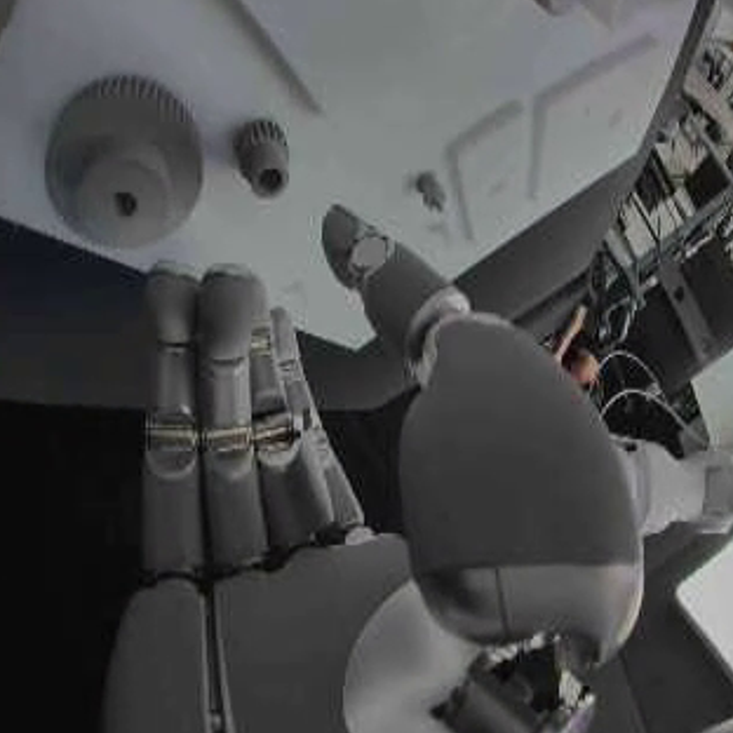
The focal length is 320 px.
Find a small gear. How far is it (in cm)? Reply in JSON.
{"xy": [261, 151], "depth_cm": 10.4}
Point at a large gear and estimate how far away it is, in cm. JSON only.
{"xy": [120, 156], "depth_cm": 7.2}
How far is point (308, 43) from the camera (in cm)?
8.3
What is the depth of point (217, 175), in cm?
11.9
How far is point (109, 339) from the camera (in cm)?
16.4
